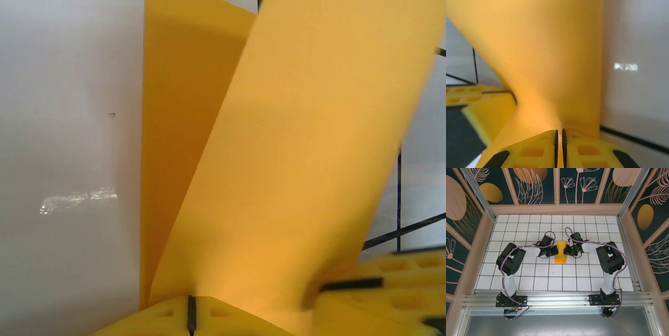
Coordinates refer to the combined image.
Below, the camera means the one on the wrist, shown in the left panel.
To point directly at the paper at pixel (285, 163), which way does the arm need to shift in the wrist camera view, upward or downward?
Up, as the camera sees it.
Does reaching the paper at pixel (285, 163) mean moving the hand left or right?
From what I can see, right.
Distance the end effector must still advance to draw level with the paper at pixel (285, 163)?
Around 2.1 cm forward.
